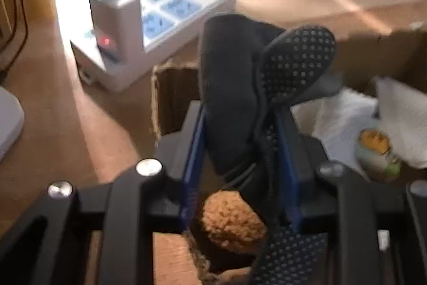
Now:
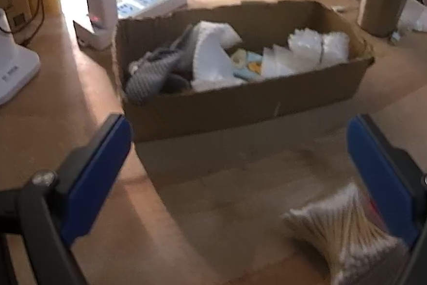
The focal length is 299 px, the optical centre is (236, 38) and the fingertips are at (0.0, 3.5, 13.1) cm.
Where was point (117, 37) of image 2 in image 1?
[158, 95]
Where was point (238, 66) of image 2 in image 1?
[348, 141]
